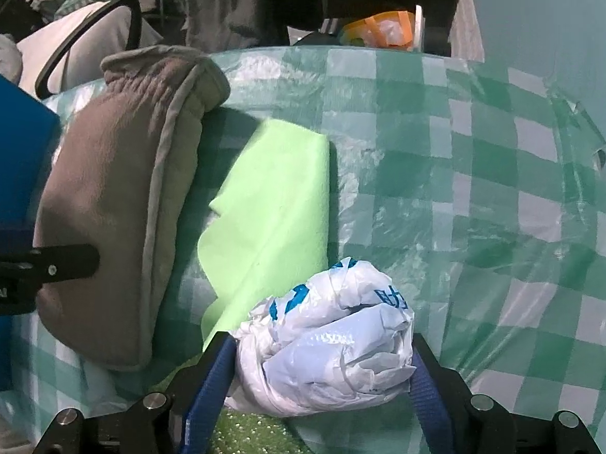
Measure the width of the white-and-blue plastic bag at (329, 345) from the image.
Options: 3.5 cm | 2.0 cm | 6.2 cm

6.2 cm

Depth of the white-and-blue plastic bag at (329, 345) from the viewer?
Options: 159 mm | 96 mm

96 mm

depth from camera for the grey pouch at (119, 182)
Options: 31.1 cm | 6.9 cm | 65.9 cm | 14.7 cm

14.7 cm

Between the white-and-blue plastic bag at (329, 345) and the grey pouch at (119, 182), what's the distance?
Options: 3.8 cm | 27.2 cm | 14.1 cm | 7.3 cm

14.1 cm

